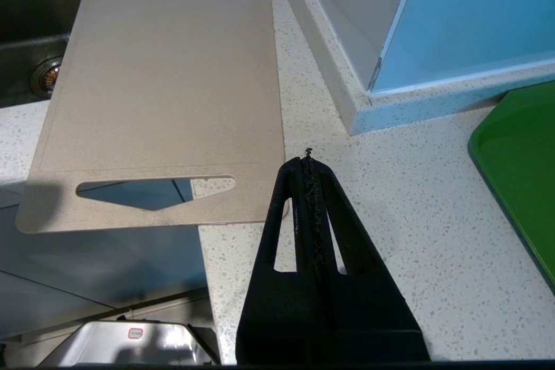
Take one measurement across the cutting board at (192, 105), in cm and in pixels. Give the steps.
True size: about 25.0 cm
Endpoints: (46, 112), (279, 101)
Size in pixels = sqrt((279 - 46)^2 + (112 - 101)^2) = 233 px
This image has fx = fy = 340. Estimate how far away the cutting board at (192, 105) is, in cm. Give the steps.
Depth = focal length * true size / size in pixels = 340 * 25.0 / 233 = 36.5 cm
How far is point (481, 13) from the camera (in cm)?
27.3
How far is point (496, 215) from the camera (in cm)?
32.3
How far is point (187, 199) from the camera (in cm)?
34.3
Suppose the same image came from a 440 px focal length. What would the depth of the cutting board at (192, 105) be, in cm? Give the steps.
Depth = focal length * true size / size in pixels = 440 * 25.0 / 233 = 47.2 cm
